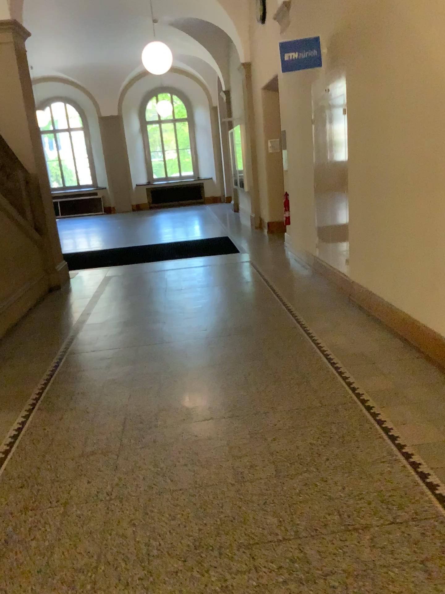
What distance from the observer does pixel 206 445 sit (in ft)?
8.71

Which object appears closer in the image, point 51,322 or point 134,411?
point 134,411

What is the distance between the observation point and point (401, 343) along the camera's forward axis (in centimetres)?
376

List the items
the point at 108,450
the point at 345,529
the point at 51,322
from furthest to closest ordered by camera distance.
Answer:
1. the point at 51,322
2. the point at 108,450
3. the point at 345,529

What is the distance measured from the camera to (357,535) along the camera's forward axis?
194 centimetres

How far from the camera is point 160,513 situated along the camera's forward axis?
2.17m

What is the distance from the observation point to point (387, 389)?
10.0ft

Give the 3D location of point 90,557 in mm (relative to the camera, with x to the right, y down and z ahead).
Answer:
(-522, 1059, 1967)

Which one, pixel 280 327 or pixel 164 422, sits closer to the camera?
pixel 164 422

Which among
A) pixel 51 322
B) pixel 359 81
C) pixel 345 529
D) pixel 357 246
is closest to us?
pixel 345 529

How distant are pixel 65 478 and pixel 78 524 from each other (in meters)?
0.37

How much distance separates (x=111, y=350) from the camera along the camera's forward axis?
415 cm

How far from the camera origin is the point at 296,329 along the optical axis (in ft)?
13.9

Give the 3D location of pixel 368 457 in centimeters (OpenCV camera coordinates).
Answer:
(72, 82, 242)

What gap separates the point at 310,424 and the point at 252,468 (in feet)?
1.63

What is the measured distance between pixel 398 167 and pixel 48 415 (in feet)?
9.73

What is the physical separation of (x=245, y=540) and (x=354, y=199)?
3414 mm

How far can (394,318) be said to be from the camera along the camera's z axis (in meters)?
3.90

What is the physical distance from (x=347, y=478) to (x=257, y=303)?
281cm

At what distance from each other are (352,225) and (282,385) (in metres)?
2.08

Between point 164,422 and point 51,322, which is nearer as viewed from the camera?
point 164,422

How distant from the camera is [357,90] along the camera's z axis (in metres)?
4.27

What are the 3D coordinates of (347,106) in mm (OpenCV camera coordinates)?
(1167, -1697, 4570)
